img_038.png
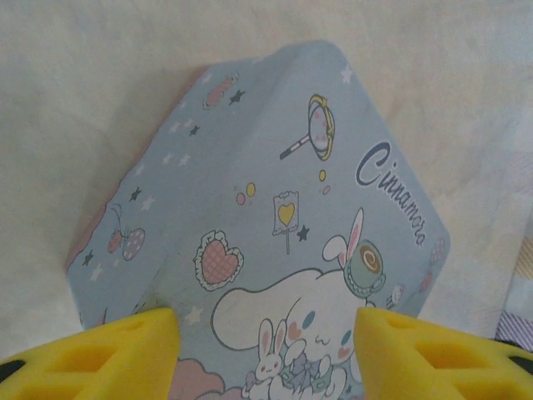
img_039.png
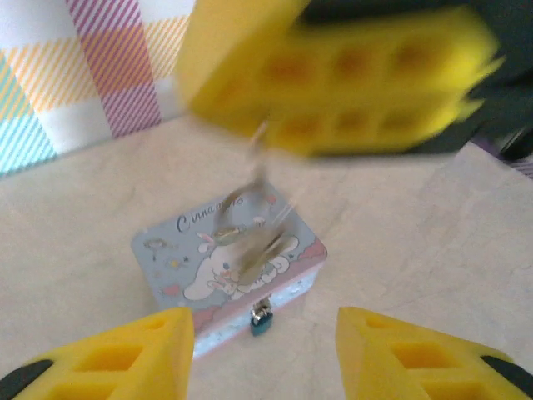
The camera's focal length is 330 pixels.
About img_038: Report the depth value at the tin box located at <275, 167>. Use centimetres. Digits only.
10.3
